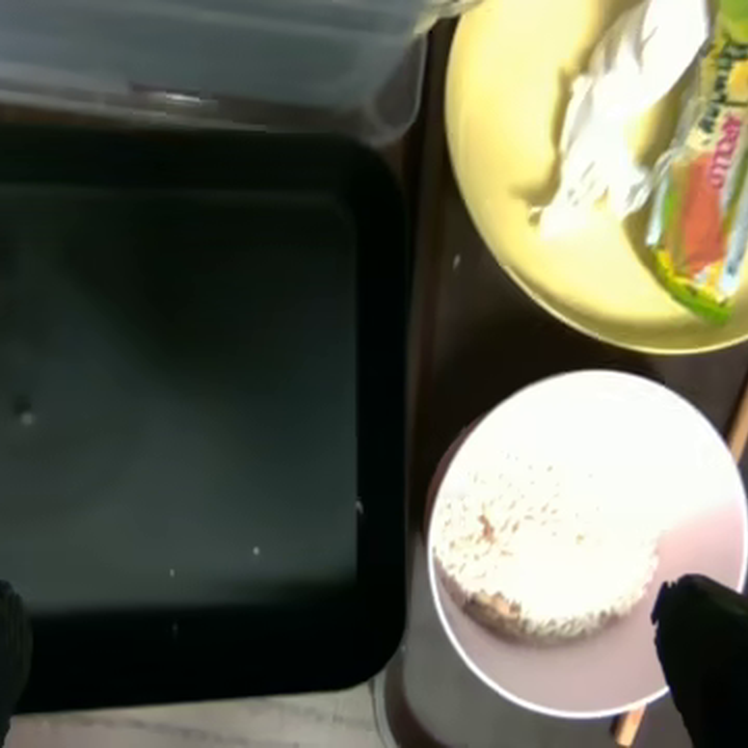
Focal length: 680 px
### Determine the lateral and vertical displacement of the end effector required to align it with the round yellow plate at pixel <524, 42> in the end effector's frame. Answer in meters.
0.075 right, 0.074 up

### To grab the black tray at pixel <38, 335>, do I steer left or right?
left

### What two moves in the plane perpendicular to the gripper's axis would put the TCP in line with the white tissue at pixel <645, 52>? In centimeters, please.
11.7 right, 7.0 up

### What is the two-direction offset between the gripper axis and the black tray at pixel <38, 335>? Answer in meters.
0.109 left, 0.023 down

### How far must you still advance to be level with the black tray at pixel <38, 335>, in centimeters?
15.6

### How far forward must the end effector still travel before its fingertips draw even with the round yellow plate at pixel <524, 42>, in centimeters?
22.8

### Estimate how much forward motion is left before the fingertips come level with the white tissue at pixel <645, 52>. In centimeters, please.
21.1

